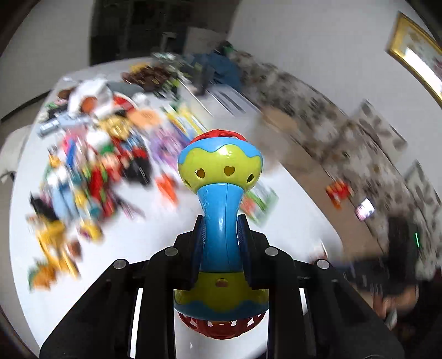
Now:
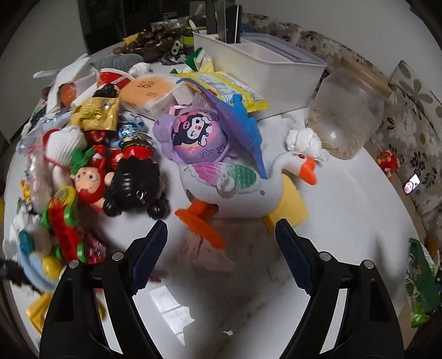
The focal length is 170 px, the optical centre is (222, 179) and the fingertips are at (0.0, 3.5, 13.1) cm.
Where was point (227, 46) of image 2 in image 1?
[197, 100]
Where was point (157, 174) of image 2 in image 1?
[149, 166]
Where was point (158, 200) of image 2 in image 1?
[149, 178]
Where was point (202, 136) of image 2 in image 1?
[174, 151]
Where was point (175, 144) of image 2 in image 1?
[159, 153]
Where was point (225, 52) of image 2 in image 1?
[195, 103]
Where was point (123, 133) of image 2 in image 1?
[131, 141]
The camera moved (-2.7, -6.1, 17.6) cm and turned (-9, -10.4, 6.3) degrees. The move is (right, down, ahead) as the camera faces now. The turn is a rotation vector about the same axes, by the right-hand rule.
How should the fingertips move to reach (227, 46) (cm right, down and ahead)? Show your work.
Match in image 1: (197, 100)
Lens distortion: too large to triangulate
Depth by eye ≈ 19.4 cm
Right of the camera ≈ 0.8 cm
Down from the camera ≈ -19.7 cm
From the fingertips = (right, down, depth) − fingertips = (0.8, -19.7, 19.4) − (0.0, 3.5, 13.1) = (0.8, -23.2, 6.3) cm
Would closing now pinch that exact spot? no
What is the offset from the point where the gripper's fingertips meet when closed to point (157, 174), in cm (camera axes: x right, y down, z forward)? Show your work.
Match in image 1: (149, 166)
Lens distortion: small
Corrected for the turn = (149, 166) rotated by (9, 10.4, -6.3) degrees = (180, 146)
Parallax in y = 146 − 174 = -28 px
Pixels from centre = 146 − 179 = -33 px
Depth = (focal length × move down − pixels from centre × move ahead) ÷ parallax = (170 × (-6.1) − (-33) × 17.6) ÷ (-28) = (-1037 − (-580.8)) ÷ (-28) = -456.2 ÷ (-28) = 16.3 cm
Right of the camera ≈ -6.6 cm
Down from the camera ≈ -0.5 cm
From the fingertips = (right, down, depth) − fingertips = (-6.6, -0.5, 16.3) − (0.0, 3.5, 13.1) = (-6.6, -4.0, 3.2) cm
Would closing now pinch that exact spot? no
